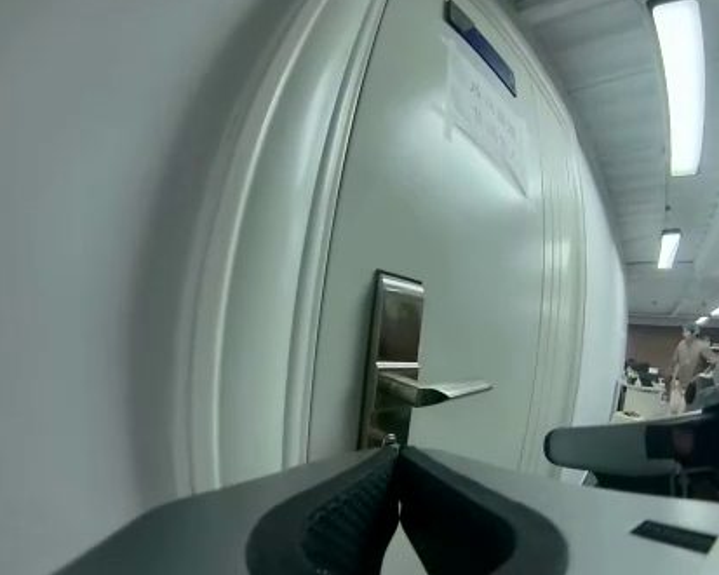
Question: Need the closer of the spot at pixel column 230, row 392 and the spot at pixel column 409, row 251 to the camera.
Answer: The spot at pixel column 230, row 392 is nearer the lens.

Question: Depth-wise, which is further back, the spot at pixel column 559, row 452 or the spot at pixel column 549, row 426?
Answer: The spot at pixel column 549, row 426 is farther.

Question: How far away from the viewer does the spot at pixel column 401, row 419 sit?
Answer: Somewhere near 11.0 in.

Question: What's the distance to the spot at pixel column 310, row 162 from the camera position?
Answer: 9.4 in from the camera.

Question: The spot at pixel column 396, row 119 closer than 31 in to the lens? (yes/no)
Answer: yes

